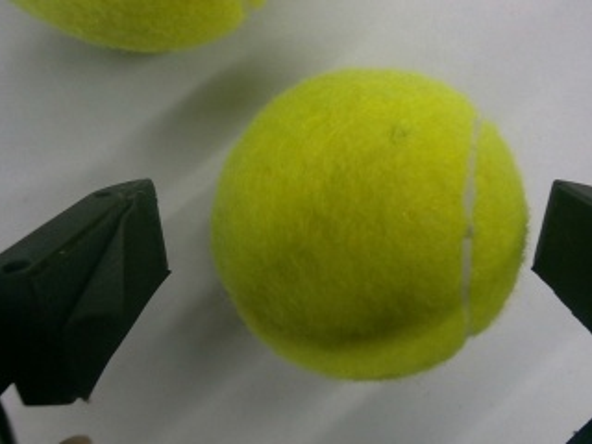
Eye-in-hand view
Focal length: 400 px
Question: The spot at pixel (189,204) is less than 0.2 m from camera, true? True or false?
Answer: true

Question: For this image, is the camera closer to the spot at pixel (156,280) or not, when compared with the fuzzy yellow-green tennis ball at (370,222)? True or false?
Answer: false

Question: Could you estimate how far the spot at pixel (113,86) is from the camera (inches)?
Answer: 4.2

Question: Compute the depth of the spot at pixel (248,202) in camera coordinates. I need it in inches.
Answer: 2.7

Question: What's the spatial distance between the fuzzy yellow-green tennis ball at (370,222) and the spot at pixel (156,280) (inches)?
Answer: 2.0

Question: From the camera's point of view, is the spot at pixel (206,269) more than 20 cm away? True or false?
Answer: false

